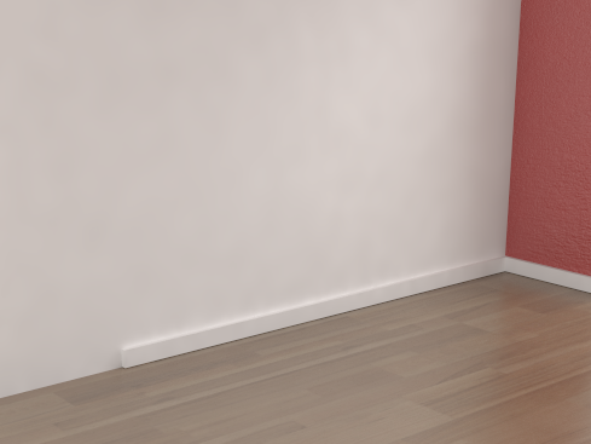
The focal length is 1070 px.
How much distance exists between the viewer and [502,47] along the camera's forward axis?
4352 millimetres

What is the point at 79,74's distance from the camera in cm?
314

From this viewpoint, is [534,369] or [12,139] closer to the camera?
[12,139]

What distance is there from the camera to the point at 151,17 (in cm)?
327

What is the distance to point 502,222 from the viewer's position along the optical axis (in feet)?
14.9

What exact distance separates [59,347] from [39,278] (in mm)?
237

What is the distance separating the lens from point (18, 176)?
121 inches

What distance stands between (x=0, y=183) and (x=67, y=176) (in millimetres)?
214

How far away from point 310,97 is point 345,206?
0.44 meters

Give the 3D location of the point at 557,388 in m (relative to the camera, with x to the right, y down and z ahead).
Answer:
(0.79, 0.51, 3.27)

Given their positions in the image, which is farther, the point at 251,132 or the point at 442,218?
the point at 442,218

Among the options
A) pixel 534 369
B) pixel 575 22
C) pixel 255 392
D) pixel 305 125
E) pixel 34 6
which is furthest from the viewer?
pixel 575 22

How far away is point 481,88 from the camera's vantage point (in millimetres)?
4314

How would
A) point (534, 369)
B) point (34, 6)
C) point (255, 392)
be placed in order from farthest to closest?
point (534, 369) > point (255, 392) > point (34, 6)

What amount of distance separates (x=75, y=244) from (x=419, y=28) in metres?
1.59

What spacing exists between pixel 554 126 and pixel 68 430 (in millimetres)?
2370

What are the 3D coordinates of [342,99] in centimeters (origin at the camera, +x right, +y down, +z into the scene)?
(16, -43, 384)

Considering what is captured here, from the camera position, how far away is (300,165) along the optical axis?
376 centimetres

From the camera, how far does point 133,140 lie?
10.8 ft

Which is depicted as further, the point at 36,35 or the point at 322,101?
the point at 322,101

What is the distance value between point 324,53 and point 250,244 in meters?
0.71

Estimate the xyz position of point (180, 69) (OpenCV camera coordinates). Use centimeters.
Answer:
(-36, -48, 337)

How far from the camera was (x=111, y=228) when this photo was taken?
330 centimetres
